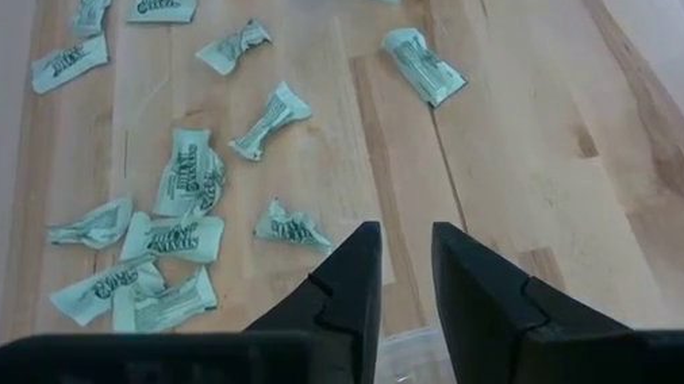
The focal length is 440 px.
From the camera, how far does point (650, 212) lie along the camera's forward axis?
227 mm

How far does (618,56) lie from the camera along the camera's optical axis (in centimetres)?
26.0

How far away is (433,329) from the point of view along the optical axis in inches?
9.17

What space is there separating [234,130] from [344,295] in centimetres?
24.8

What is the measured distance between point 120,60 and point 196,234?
0.540 feet

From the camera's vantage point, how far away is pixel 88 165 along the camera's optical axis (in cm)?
31.6

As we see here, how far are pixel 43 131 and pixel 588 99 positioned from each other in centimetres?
37.7

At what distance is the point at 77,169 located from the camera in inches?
12.45

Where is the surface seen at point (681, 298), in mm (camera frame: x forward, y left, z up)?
(211, -171, -54)

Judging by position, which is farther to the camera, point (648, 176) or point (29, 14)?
point (29, 14)

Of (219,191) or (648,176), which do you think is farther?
(219,191)

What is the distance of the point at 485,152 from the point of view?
0.258 metres

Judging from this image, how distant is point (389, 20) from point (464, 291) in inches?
10.35

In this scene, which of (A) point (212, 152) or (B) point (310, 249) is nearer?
(B) point (310, 249)

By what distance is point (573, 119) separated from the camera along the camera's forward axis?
0.253m

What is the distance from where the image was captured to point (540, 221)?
0.238 m

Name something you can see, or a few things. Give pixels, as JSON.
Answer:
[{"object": "clear tub", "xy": [408, 369]}]

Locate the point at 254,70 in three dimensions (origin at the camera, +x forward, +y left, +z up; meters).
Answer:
(0.314, 0.062, 0.086)
